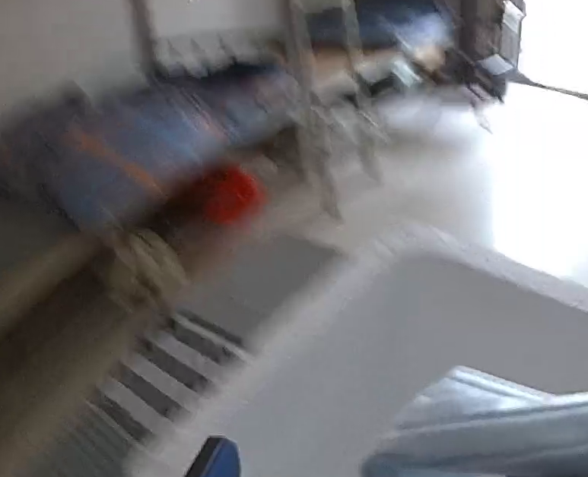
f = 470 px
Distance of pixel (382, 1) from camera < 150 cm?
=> No.
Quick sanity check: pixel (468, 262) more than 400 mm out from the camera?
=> No.
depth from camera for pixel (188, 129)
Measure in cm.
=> 131.1 cm.
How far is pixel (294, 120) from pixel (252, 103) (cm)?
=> 31.4 cm.
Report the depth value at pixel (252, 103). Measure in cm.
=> 167.4 cm.
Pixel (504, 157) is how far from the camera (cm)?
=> 224.4 cm.
